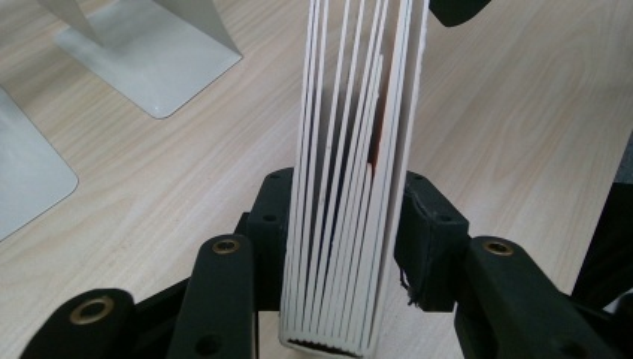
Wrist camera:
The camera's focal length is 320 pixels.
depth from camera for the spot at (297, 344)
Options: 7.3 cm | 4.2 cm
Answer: 7.3 cm
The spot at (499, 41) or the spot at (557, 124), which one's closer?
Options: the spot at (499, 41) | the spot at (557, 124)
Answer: the spot at (557, 124)
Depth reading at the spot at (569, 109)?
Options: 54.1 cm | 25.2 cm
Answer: 25.2 cm
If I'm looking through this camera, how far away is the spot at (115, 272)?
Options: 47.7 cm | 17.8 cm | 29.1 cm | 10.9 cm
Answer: 17.8 cm
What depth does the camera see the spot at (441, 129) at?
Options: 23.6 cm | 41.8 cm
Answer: 23.6 cm
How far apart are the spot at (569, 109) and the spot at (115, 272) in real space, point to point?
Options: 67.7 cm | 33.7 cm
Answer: 33.7 cm
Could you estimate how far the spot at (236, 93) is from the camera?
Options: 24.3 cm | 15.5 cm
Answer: 24.3 cm
